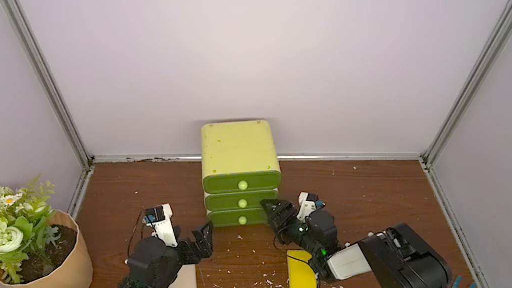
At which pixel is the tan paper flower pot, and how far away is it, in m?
(70, 281), 0.792 m
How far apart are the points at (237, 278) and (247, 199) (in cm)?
21.0
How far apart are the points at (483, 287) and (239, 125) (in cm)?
80.2
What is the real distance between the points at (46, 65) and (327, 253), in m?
0.897
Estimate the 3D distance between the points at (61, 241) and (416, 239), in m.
0.788
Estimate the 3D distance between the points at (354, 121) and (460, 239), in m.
0.475
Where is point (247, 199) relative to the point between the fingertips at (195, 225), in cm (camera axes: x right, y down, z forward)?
12.5, -5.8, 12.2
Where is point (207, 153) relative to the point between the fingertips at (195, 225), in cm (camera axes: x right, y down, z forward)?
2.0, -17.8, 9.4
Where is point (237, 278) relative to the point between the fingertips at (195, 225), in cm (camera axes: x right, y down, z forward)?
10.0, 15.0, 11.2
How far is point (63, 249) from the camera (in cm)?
87.8
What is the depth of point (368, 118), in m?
1.135
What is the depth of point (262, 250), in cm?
100.5
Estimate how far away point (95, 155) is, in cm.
129.1
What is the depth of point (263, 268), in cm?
98.0
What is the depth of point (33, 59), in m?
0.955
